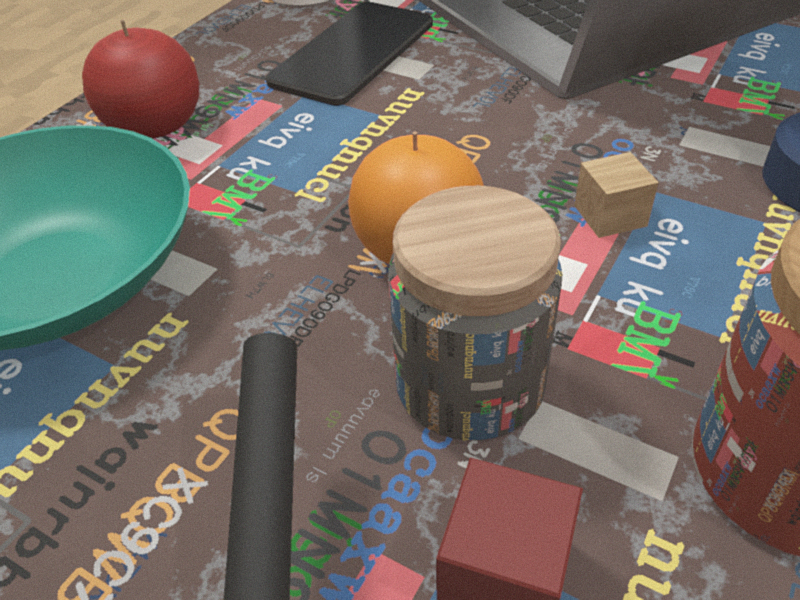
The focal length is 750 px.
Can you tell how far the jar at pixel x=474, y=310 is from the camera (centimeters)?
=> 28.2 cm.
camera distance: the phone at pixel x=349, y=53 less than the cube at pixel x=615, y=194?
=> Nope.
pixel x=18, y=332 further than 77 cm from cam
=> Nope.
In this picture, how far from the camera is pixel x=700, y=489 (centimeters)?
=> 32.3 cm.
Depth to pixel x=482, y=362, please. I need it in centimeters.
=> 29.8 cm.
